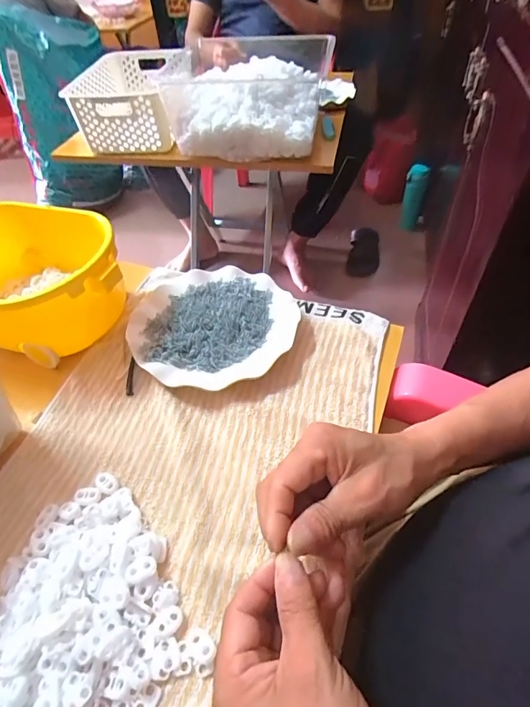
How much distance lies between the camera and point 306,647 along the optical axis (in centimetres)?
20.8

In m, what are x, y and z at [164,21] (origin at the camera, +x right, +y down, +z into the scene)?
(-0.403, -1.335, 1.621)

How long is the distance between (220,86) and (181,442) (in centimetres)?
65.3

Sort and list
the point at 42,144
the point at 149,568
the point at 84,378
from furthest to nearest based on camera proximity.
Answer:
1. the point at 42,144
2. the point at 84,378
3. the point at 149,568

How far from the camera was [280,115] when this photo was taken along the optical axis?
0.729 metres

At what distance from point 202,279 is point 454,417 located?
33.0 centimetres

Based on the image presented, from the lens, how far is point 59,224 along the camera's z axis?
489mm

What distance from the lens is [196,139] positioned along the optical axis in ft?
2.470

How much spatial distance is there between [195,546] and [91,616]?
81mm

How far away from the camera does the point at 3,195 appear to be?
7.015ft

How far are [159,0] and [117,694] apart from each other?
2034 millimetres

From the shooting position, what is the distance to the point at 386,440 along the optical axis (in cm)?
28.2

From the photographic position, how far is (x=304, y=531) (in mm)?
252

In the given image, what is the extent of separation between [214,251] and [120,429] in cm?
116.2

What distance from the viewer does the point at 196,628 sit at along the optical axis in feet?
0.913

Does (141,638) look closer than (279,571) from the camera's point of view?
No

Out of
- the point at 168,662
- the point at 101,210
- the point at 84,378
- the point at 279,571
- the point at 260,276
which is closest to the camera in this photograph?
the point at 279,571

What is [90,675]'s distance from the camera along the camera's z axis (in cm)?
25.7

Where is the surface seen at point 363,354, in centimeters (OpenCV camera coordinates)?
(10.7, 0.1, 44.1)

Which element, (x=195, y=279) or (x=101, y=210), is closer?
(x=195, y=279)

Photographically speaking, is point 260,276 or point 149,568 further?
point 260,276

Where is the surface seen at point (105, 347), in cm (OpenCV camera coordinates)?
(-18.2, -0.7, 46.2)

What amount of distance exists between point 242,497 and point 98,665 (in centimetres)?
14.4
